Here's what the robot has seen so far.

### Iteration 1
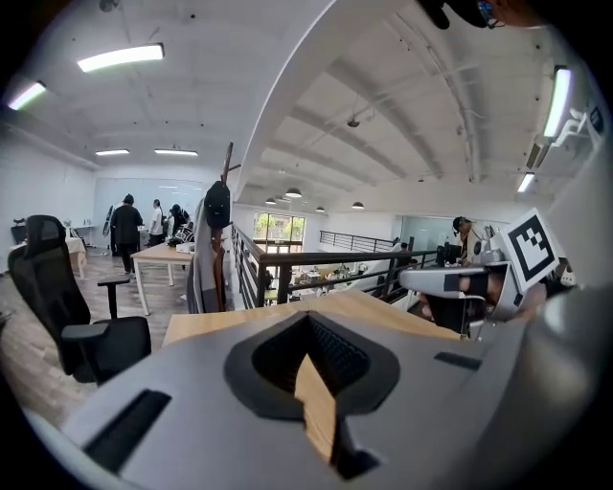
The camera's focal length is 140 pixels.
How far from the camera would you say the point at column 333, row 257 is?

1.07 m from the camera.

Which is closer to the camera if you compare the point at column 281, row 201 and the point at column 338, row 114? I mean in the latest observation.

The point at column 338, row 114, I think.

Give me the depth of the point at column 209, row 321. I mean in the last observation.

Roughly 0.52 m.


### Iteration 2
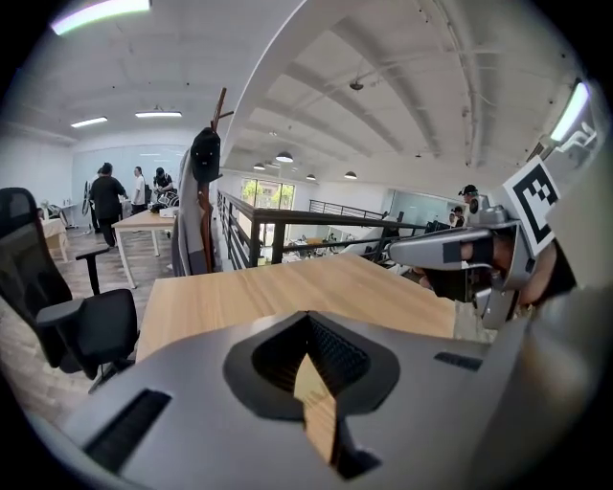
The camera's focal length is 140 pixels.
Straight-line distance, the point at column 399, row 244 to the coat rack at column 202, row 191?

About 0.90 m apart.

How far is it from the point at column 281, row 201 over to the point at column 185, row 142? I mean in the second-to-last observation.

Just about 4.49 m.

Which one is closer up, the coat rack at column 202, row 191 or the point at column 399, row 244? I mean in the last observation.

I'd say the point at column 399, row 244.

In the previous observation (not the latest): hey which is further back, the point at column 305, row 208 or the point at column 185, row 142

The point at column 305, row 208, by depth.

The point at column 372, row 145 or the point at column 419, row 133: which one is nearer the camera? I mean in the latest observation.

Pretty sure it's the point at column 419, row 133.

